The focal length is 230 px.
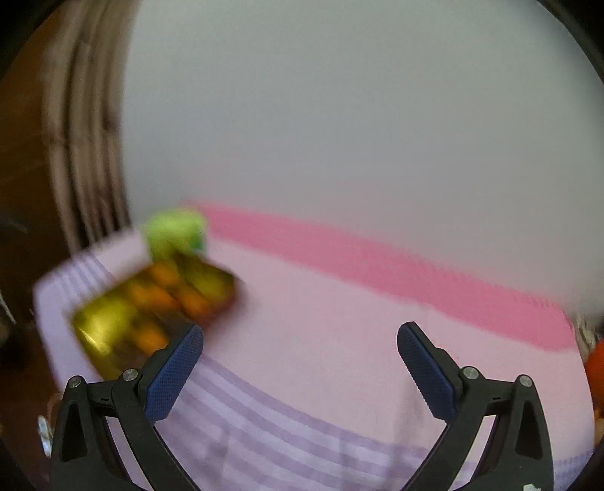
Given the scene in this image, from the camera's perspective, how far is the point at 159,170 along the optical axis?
74.2 cm

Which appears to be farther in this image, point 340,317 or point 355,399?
point 340,317

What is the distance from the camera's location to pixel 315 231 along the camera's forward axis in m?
0.568

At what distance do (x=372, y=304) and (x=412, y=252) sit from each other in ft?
0.637

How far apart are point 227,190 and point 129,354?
533 millimetres

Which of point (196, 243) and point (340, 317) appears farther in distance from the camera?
point (196, 243)

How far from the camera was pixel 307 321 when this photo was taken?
0.325 m

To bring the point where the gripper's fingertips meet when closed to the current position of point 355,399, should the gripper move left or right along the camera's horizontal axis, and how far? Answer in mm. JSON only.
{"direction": "right", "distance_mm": 60}

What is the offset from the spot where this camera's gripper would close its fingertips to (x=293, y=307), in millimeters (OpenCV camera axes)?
(-13, 41, 221)

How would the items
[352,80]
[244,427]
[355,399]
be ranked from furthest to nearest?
[352,80]
[355,399]
[244,427]

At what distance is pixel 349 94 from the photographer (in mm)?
388

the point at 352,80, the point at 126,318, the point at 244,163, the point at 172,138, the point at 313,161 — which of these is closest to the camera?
the point at 126,318

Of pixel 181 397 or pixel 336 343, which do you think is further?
pixel 336 343

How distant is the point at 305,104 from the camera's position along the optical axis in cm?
43.6

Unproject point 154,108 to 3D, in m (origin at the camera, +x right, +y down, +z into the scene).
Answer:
(-0.563, -0.570, 0.630)

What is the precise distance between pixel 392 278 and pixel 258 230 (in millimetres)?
337

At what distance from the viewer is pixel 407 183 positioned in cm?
42.3

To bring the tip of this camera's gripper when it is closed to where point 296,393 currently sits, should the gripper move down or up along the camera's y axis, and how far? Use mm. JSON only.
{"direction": "down", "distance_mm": 114}

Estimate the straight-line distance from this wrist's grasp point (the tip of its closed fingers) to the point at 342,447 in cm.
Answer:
16.1

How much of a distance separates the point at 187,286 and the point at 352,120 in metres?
0.441

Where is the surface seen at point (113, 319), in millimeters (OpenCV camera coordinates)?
(-296, 99, 268)

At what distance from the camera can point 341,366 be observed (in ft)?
0.855

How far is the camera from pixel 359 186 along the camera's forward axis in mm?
473

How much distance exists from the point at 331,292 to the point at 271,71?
518mm

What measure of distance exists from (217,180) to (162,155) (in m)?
0.320

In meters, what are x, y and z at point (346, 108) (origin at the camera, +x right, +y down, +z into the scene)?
(0.095, -0.308, 0.406)

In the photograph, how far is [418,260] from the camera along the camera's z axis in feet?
1.565
